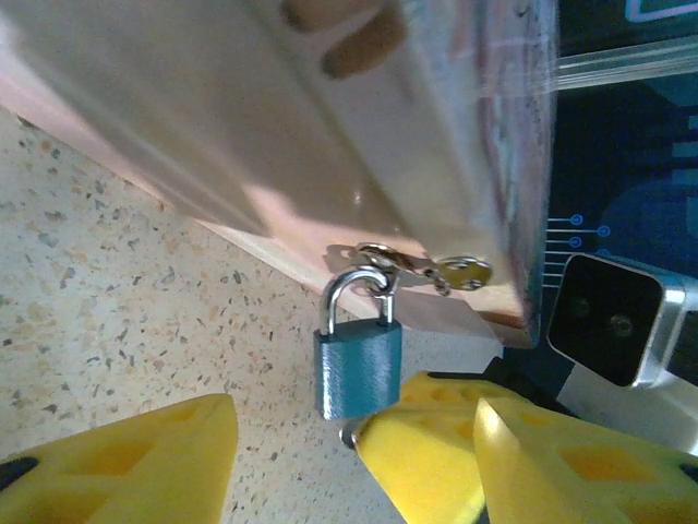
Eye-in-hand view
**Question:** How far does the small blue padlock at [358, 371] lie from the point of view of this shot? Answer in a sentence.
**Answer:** The distance between the camera and the small blue padlock at [358, 371] comes out to 11.0 centimetres.

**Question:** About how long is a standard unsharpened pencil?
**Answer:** A standard unsharpened pencil is about 19 centimetres long.

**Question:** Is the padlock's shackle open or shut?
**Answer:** The shackle looks shut, with both ends in the lock's body.

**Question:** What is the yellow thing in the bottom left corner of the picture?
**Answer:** It is one of the gripper's fingers.

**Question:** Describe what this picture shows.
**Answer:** A teal padlock hangs from the metal latch of a pale pinkish box on a speckled surface, with yellow gripper fingers at the bottom and a dark background with a silver and black device on the right.

